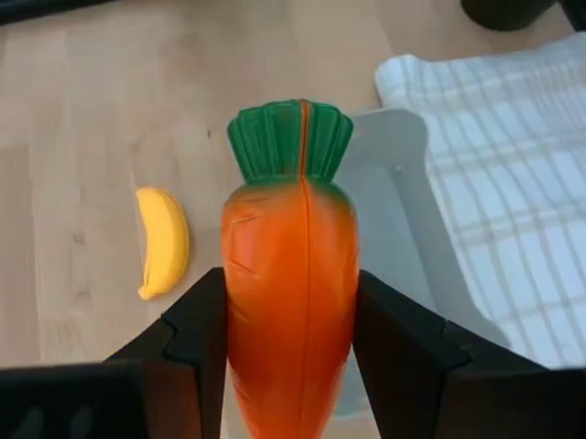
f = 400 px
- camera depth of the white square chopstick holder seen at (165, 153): no white square chopstick holder in this image
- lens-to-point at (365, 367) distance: 9.2 cm
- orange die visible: no
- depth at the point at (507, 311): 31.8 cm
